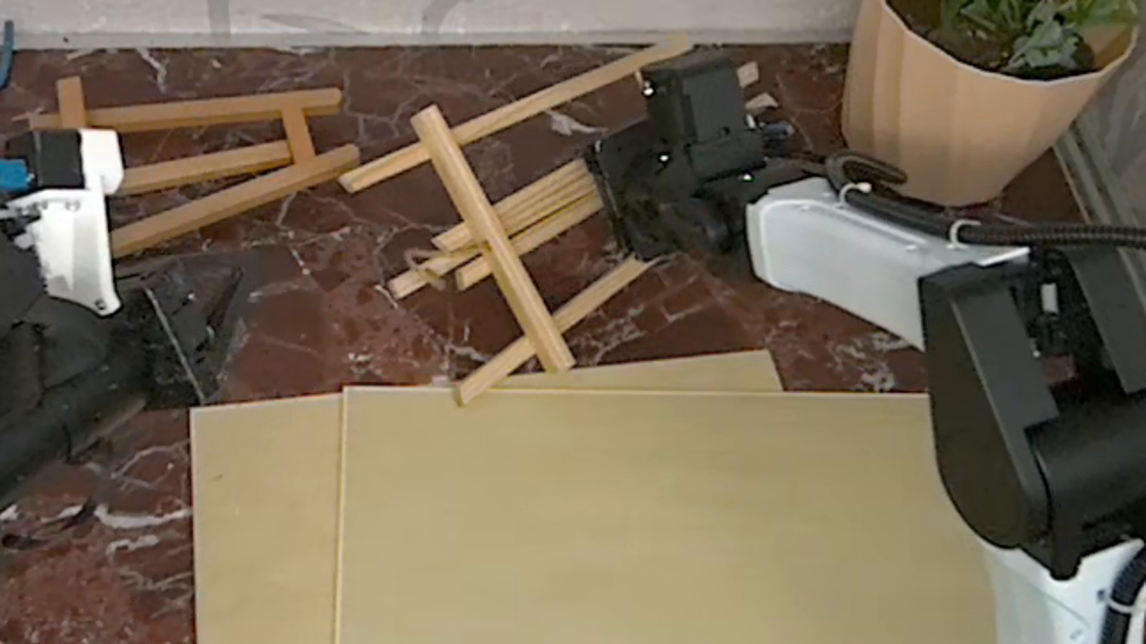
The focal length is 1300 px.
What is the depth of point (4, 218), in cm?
60.4
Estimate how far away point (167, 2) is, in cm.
124.2
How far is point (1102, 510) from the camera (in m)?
0.571
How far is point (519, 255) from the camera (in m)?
0.988
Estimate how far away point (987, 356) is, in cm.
57.5
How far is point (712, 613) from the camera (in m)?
0.903
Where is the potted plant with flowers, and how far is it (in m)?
(992, 15), 1.054 m
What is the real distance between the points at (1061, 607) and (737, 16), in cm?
75.3
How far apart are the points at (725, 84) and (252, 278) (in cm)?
35.5
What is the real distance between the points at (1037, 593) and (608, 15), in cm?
75.7
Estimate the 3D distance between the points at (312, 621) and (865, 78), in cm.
60.4
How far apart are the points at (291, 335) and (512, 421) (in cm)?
18.7
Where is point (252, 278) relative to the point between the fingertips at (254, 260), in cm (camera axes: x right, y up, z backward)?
0.0, -0.8, 1.3
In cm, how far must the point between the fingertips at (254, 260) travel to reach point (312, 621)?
31.2
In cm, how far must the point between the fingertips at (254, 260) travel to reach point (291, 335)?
34.6
